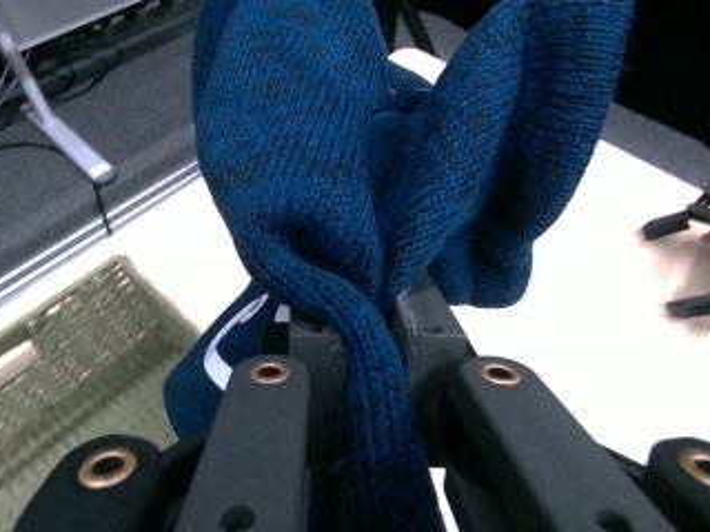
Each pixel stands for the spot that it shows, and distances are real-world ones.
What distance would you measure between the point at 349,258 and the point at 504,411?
1.44 inches

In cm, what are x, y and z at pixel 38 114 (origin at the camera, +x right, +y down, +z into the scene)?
(-103.3, -49.8, 148.1)

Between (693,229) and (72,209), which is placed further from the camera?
(72,209)

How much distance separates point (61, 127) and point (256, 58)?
5.761ft

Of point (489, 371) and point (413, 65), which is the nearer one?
point (489, 371)

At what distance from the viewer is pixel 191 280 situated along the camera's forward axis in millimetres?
477

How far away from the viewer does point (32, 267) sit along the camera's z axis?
123.7cm

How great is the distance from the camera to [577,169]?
9.3 centimetres

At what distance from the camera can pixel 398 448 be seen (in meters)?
0.077

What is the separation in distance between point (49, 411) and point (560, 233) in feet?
1.749

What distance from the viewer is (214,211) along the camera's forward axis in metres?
0.529

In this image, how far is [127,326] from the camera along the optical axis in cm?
39.9

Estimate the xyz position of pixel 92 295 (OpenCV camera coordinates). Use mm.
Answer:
(-199, 23, 348)

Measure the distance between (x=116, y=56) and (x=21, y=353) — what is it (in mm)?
1810

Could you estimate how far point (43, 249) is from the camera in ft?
4.175

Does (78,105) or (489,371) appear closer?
(489,371)

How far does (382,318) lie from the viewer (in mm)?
94

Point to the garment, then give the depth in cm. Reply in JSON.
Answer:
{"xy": [364, 167], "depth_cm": 9.2}
